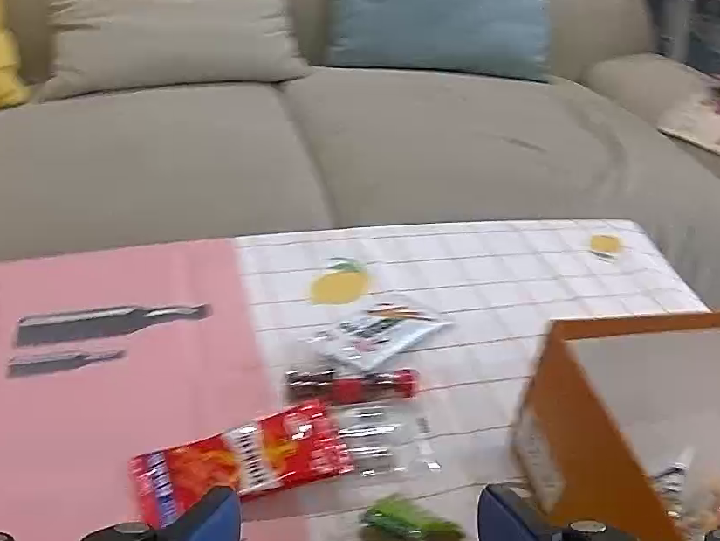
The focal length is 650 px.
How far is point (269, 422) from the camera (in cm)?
42.7
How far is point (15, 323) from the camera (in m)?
0.52
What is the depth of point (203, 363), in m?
0.51
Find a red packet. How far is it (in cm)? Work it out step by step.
Pixel: (289, 448)
Edge pixels: (138, 492), (336, 434)
Span in the image = sqrt((336 - 138)^2 + (492 - 434)^2) = 206 px
Physical span: about 13.6 cm
Distance = focal length * physical span / span in the image = 650 * 13.6 / 206 = 42.9 cm
